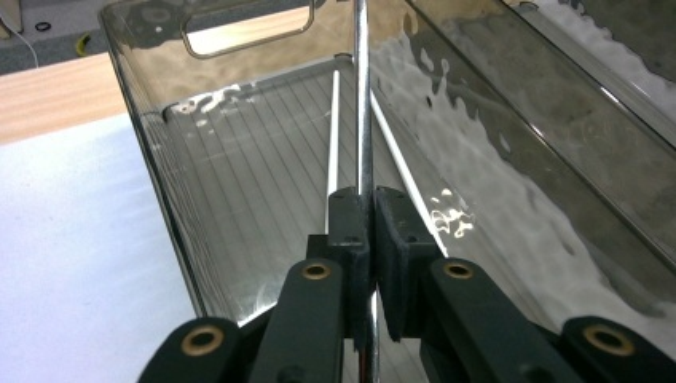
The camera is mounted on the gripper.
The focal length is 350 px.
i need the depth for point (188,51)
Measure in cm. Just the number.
22.0
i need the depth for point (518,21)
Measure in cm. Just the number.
19.1
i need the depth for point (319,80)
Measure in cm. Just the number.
26.0
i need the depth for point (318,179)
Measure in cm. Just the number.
21.7
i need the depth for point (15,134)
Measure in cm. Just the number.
24.5
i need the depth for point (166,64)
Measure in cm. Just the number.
21.9
